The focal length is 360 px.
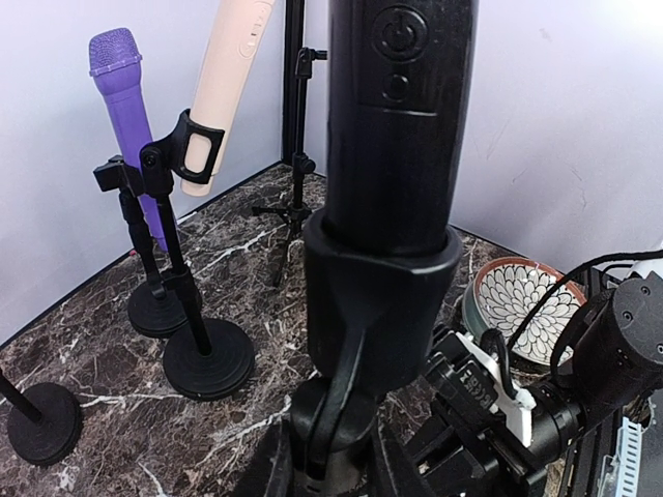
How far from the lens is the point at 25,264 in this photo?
1.296 ft

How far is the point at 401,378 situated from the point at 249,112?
703 mm

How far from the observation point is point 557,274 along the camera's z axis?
1.613 feet

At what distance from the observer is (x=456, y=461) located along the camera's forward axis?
0.162 metres

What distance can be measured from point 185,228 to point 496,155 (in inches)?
23.45

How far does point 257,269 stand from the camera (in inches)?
21.09

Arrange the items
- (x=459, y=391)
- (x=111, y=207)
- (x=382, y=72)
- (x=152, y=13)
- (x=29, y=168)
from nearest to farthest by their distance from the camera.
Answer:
1. (x=382, y=72)
2. (x=459, y=391)
3. (x=29, y=168)
4. (x=152, y=13)
5. (x=111, y=207)

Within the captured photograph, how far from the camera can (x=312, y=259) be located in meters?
0.085

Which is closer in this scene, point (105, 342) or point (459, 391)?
point (459, 391)

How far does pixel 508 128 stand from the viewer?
0.570 meters

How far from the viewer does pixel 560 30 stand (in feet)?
1.372

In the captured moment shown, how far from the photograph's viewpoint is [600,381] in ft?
0.483

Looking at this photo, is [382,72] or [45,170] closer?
[382,72]

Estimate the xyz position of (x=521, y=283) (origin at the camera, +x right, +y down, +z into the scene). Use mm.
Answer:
(316, 53, 505)

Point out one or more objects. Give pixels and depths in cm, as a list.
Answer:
- mic (402,124): 6.3 cm

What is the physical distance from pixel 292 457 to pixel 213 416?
0.329 m

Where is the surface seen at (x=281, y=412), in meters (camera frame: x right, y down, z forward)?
(-0.046, 0.178, 0.361)

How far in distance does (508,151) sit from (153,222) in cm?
60.2
